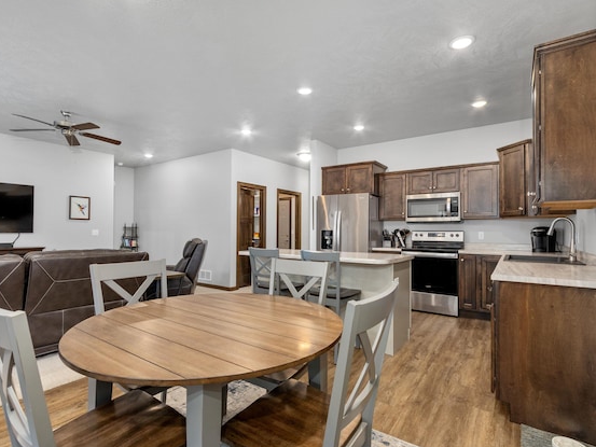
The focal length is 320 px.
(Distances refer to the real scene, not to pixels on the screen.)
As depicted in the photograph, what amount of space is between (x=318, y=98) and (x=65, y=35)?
2457mm

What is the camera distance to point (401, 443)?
1797 millimetres

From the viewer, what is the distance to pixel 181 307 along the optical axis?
5.50 feet

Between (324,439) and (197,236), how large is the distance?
6.07 m

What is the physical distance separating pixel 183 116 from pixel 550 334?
4517 mm

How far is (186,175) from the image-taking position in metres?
6.85

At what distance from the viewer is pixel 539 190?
203cm

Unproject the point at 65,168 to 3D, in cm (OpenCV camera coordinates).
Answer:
(-440, -104, 604)

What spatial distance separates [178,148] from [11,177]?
2.73 meters

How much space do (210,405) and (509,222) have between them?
4.97m

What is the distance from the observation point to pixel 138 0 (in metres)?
2.19

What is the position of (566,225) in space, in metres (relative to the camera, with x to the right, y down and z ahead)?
(3.37, 0.03, 4.08)

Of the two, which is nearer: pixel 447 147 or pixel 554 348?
pixel 554 348

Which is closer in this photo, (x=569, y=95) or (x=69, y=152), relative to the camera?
(x=569, y=95)

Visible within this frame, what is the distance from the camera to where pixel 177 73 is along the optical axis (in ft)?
10.6

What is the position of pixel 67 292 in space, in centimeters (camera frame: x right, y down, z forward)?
(-204, 61, 283)

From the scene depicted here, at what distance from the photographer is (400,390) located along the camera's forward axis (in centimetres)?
240

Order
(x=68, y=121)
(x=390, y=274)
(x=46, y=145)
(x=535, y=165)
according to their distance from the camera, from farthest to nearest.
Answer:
(x=46, y=145), (x=68, y=121), (x=390, y=274), (x=535, y=165)

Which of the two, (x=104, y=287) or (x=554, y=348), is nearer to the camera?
(x=554, y=348)

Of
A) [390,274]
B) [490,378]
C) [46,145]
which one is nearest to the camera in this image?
[490,378]

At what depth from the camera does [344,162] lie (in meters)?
6.08

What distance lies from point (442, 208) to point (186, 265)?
3787mm

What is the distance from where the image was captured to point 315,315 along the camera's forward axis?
1535 millimetres
